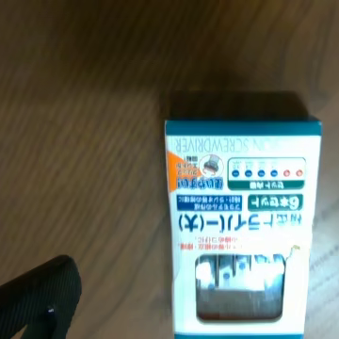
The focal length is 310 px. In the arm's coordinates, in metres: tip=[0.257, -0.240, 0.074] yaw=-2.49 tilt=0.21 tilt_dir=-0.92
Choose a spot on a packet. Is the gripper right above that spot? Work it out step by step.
Packet: pixel (239, 226)
Spot straight below the gripper: (216, 212)
Offset right in the picture ≈ 0.012 m
Offset up in the picture ≈ -0.006 m
Picture right, in the arm's axes = (cos(yaw), sin(yaw)) = (cos(-2.49), sin(-2.49)) = (-0.795, -0.606)
Picture up, in the arm's axes = (-sin(yaw), cos(yaw)) = (0.606, -0.795)
Move = offset right × picture right + offset up × picture up = 0.012 × (-0.795, -0.606) + (-0.006) × (0.606, -0.795) = (-0.013, -0.003) m
Target = tip + move = (0.257, -0.240) + (-0.013, -0.003) = (0.244, -0.243) m
Distance to move = √((-0.013)² + (-0.003)²) = 0.013 m
Lined up (within 0.02 m)? 0.013 < 0.02, so yes
